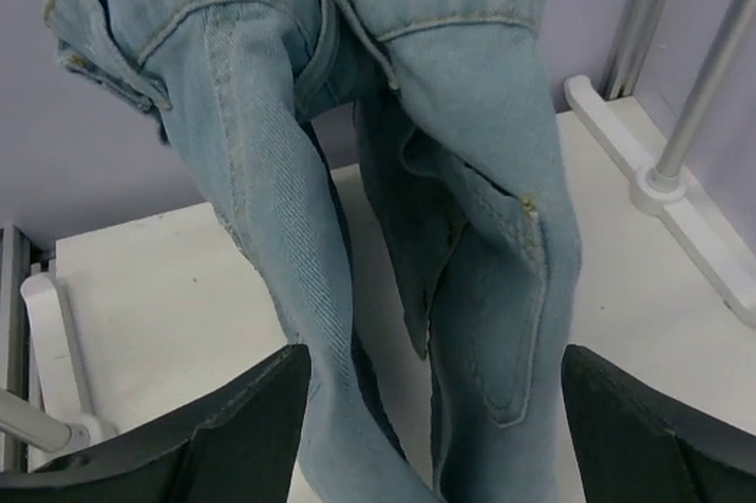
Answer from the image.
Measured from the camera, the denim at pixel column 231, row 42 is 7.3 inches away.
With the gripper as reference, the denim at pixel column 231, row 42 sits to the left.
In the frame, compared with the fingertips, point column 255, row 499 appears lower.
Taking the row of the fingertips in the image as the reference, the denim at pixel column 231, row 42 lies above it.
